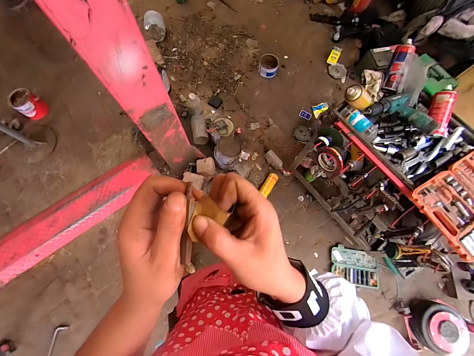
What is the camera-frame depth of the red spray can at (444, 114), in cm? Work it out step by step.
Edges: (448, 85), (434, 136)
Physical span parallel to the image plane ≈ 19.4 cm
Span in the image = sqrt((448 - 434)^2 + (136 - 85)^2) = 53 px
Focal length ≈ 220 px
Distance from the camera = focal length * physical span / span in the image = 220 * 19.4 / 53 = 80.5 cm
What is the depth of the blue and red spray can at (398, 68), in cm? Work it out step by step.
Edges: (410, 38), (386, 90)
Physical span parallel to the image plane ≈ 20.9 cm
Span in the image = sqrt((410 - 386)^2 + (90 - 38)^2) = 57 px
Distance from the camera = focal length * physical span / span in the image = 220 * 20.9 / 57 = 80.7 cm
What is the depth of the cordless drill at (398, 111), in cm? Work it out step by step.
Edges: (369, 106), (437, 127)
Physical span parallel to the image plane ≈ 25.4 cm
Span in the image = sqrt((437 - 369)^2 + (127 - 106)^2) = 71 px
Distance from the camera = focal length * physical span / span in the image = 220 * 25.4 / 71 = 78.7 cm
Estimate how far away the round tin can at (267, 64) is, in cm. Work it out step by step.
Edges: (268, 53), (268, 78)
Physical span parallel to the image plane ≈ 19.7 cm
Span in the image = 78 - 53 = 25 px
Distance from the camera = focal length * physical span / span in the image = 220 * 19.7 / 25 = 173.4 cm
